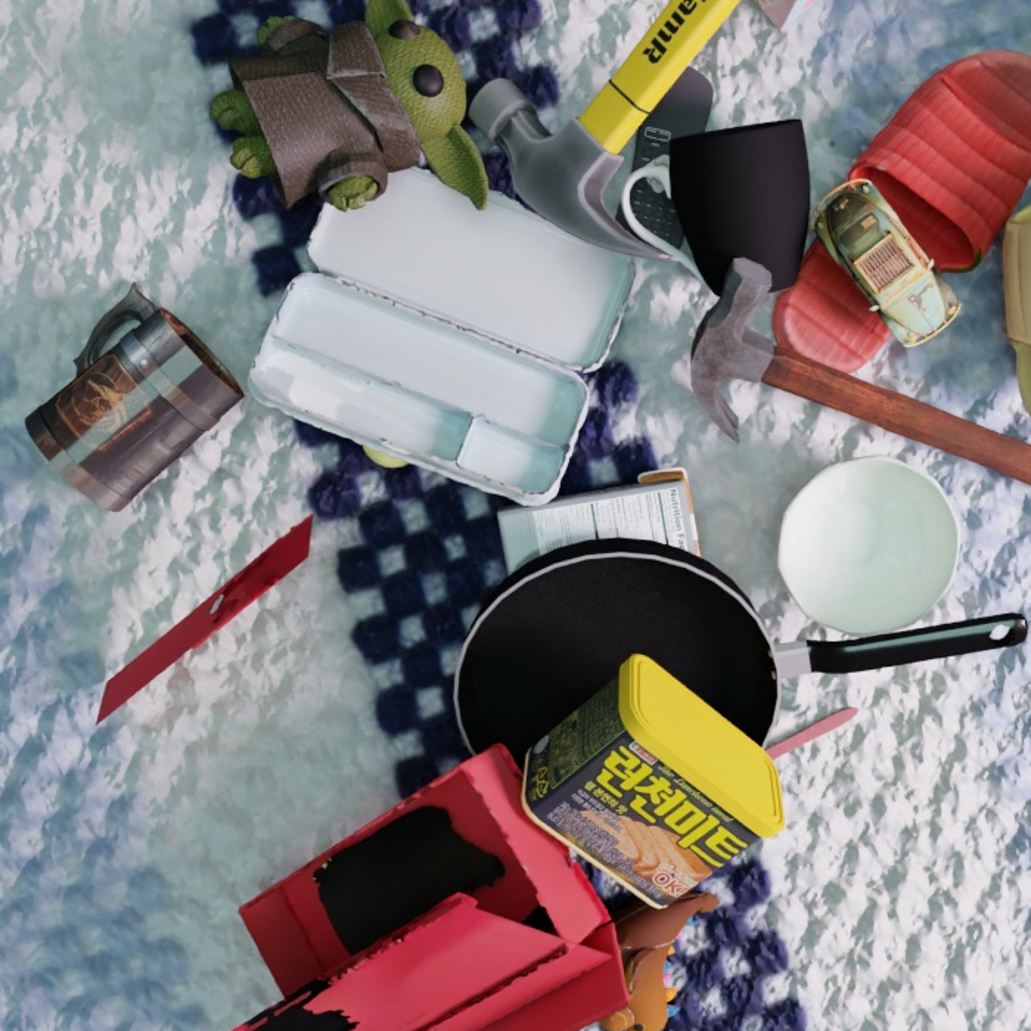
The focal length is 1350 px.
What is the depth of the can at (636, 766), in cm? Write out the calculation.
Opposite edges: (565, 719), (737, 855)
True size ≈ 13.5 cm
Size in pixels = √((737 - 565)² + (855 - 719)²) = 219 px
Depth = focal length × true size / size in pixels = 1350 × 13.5 / 219 = 83.2 cm
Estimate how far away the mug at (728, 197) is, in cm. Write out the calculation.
Opposite edges: (625, 206), (810, 206)
True size ≈ 11.7 cm
Size in pixels = 810 - 625 = 185 px
Depth = focal length × true size / size in pixels = 1350 × 11.7 / 185 = 85.4 cm
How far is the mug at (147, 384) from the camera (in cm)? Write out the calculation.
Opposite edges: (193, 332), (56, 470)
True size ≈ 12.3 cm
Size in pixels = √((193 - 56)² + (470 - 332)²) = 194 px
Depth = focal length × true size / size in pixels = 1350 × 12.3 / 194 = 85.6 cm
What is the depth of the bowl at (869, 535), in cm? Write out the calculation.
Opposite edges: (777, 545), (961, 545)
True size ≈ 11.9 cm
Size in pixels = 961 - 777 = 184 px
Depth = focal length × true size / size in pixels = 1350 × 11.9 / 184 = 87.3 cm
